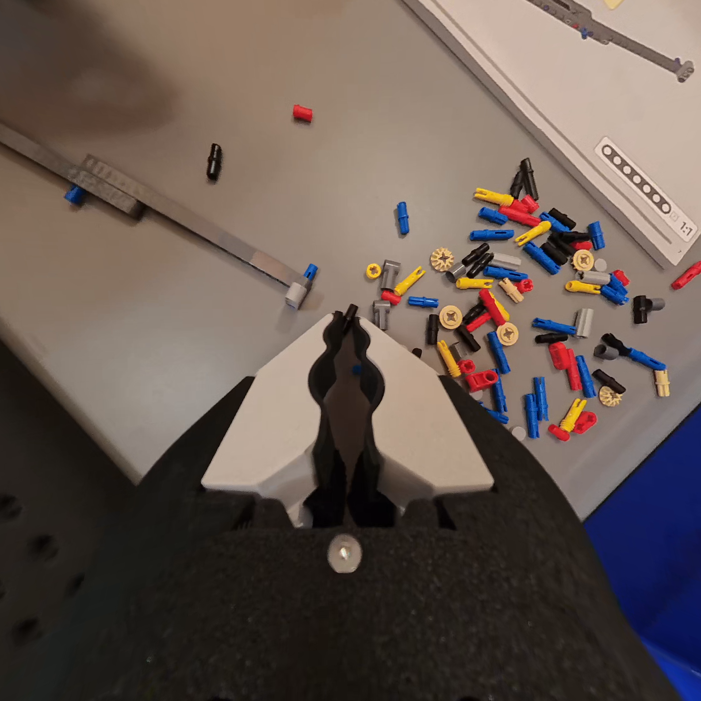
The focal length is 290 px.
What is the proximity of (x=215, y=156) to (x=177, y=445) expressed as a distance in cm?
14.2

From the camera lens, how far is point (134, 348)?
0.14 metres

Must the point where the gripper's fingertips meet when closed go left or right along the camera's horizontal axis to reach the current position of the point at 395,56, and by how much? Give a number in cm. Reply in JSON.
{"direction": "right", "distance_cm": 2.6}

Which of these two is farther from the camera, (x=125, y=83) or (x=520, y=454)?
(x=125, y=83)

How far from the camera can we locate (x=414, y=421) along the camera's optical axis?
0.260 ft

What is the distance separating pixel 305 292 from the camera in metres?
0.15

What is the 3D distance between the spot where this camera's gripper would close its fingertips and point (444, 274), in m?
0.06

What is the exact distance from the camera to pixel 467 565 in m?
0.05

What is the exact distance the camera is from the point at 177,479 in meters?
0.07

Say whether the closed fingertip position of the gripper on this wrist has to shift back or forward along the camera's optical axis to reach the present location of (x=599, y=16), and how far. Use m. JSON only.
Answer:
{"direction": "forward", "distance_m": 0.023}

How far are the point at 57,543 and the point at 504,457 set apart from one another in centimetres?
16.9

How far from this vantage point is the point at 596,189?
0.17 m

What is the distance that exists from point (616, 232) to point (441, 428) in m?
0.19

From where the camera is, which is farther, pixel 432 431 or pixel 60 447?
pixel 60 447

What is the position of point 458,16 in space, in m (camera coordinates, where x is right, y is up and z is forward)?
(0.060, 0.187, 0.164)

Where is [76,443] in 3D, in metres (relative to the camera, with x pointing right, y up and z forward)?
(-0.122, -0.041, 0.131)

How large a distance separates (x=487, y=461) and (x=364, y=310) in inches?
4.06

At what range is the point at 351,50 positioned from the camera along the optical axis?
161 mm

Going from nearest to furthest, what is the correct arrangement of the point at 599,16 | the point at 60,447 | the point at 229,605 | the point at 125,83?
the point at 229,605, the point at 60,447, the point at 125,83, the point at 599,16

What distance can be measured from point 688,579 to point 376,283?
178 mm

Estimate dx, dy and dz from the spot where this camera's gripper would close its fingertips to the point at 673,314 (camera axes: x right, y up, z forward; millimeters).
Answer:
(196, 7, 26)

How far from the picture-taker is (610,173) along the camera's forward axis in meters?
0.17

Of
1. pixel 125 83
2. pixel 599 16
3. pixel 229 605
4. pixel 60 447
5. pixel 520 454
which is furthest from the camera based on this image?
pixel 599 16

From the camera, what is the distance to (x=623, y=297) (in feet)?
0.55

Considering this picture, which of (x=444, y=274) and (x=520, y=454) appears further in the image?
(x=444, y=274)

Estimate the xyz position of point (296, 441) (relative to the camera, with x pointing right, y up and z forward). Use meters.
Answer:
(-0.014, -0.023, 0.074)

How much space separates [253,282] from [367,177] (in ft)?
0.27
